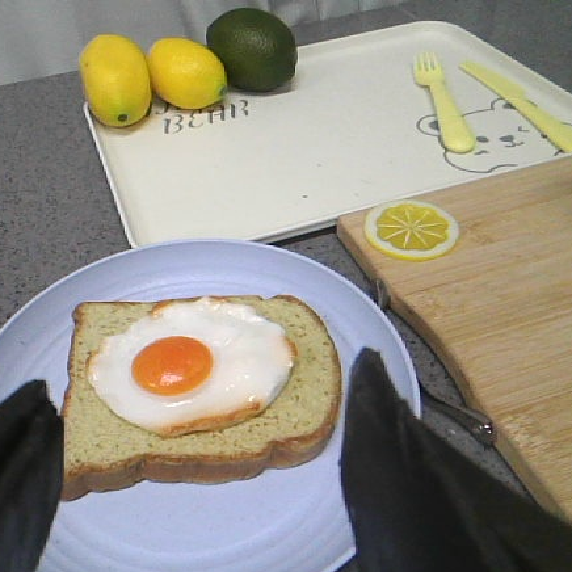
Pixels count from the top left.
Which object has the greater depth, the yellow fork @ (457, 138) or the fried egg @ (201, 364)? yellow fork
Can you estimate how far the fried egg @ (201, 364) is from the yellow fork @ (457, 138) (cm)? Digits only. 30.7
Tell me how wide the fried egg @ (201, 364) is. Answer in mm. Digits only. 105
